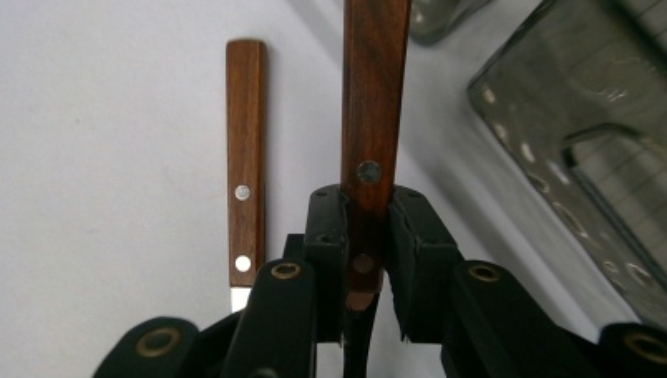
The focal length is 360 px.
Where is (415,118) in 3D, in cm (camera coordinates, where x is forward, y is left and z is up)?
(14.4, -3.3, 2.8)

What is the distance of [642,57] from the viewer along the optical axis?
0.07 meters

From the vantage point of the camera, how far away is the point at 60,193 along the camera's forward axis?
5.96 inches

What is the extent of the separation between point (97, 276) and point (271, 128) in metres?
0.10

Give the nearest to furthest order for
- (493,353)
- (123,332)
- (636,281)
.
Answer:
(493,353), (636,281), (123,332)

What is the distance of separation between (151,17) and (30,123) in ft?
0.23

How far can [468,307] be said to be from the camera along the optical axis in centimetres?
6.2

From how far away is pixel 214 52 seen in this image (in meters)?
0.15

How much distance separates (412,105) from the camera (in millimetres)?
145

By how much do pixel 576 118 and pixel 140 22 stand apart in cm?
16.8

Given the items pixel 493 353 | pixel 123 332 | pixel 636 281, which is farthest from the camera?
pixel 123 332

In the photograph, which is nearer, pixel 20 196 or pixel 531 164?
pixel 531 164

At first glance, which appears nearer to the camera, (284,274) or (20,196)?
(284,274)

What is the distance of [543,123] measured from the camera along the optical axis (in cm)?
11.0

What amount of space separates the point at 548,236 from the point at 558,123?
55 millimetres

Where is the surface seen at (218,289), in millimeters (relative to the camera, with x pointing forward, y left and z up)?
(144, 46, -40)

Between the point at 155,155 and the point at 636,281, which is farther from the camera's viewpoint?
the point at 155,155

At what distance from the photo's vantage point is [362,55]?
8.0 cm

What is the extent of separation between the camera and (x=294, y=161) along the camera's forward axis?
14.6 centimetres

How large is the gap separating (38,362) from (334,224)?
15.3cm

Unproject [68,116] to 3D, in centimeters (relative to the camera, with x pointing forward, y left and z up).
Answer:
(15.3, 11.5, 3.1)

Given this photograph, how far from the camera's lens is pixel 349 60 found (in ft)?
0.26
